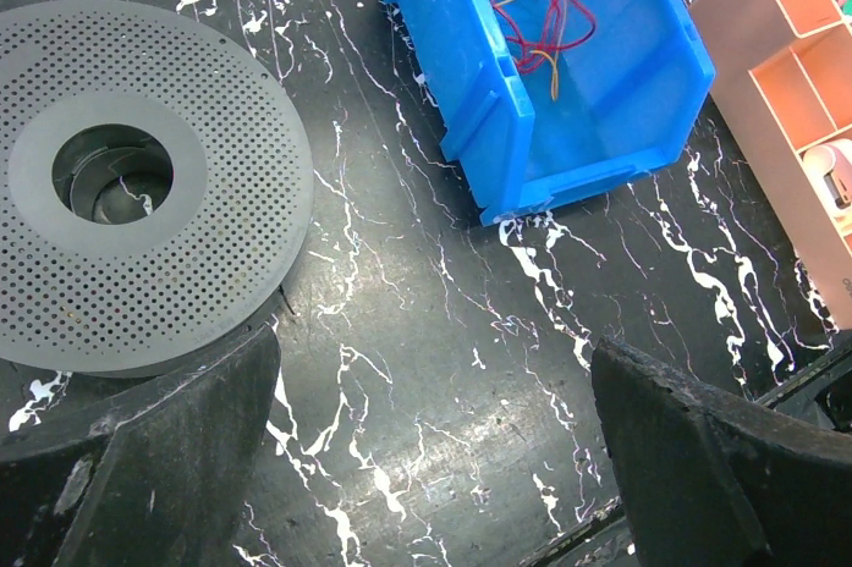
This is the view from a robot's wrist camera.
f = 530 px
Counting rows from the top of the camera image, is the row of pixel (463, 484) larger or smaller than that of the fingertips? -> larger
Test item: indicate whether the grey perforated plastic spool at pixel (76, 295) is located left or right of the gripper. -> left
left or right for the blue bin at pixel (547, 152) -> right
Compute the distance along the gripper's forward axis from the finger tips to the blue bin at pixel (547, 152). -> 26.2 cm
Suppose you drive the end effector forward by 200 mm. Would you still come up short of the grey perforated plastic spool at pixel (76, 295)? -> no
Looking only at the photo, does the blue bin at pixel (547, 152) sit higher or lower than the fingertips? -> higher
